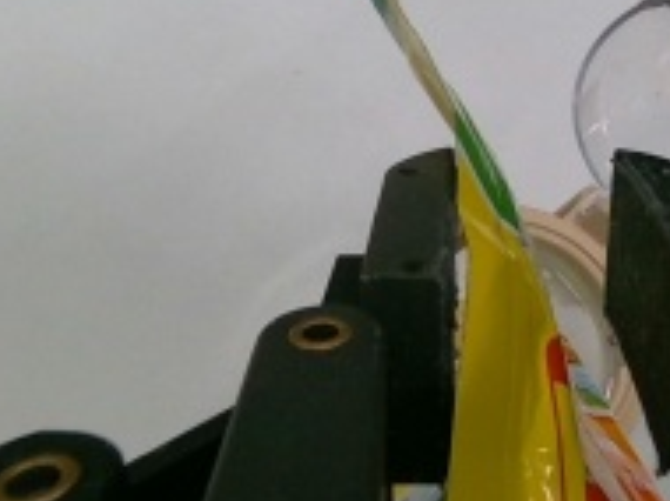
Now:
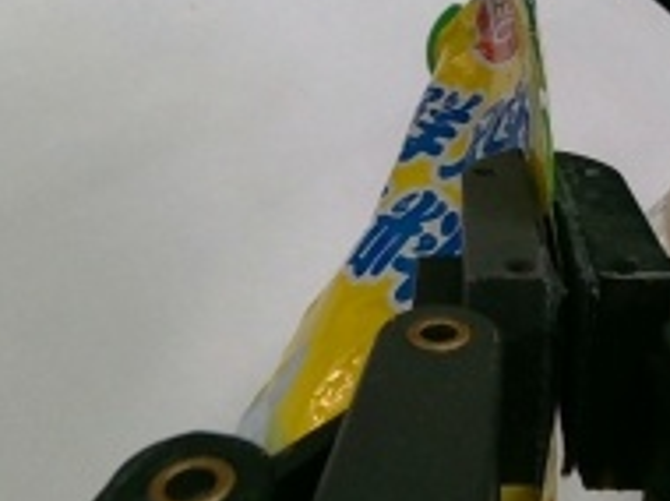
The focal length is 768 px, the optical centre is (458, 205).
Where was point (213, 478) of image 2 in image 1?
on the gripper
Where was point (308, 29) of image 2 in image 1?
[76, 31]
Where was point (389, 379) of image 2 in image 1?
on the gripper
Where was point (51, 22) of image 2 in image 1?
out of view
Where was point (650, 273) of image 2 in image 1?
on the gripper
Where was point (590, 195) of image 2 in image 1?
on the gripper
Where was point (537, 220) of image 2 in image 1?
on the gripper
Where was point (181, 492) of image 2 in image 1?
on the gripper
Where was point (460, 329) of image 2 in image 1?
on the gripper
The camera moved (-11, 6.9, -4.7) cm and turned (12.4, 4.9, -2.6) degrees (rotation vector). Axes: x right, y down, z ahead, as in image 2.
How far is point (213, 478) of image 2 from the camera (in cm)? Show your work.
Same point in image 1: it moves with the camera, so can't triangulate
Depth ~ 6.0 cm
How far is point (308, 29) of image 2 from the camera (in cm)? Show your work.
Same point in image 1: (76, 31)
Lens distortion: small
Without the rotation = (76, 31) rotated by (-12.4, -4.9, 2.6) degrees = (7, 177)
Parallax in x = 7 - 308 = -301 px
Pixels from centre = 7 - 458 = -451 px
Depth = (focal length * move right - pixels from centre * move ahead) / parallax = (768 * (-11) - (-451) * (-4.7)) / (-301) = (-8448 - 2119.7) / (-301) = -10567.7 / (-301) = 35.1 cm
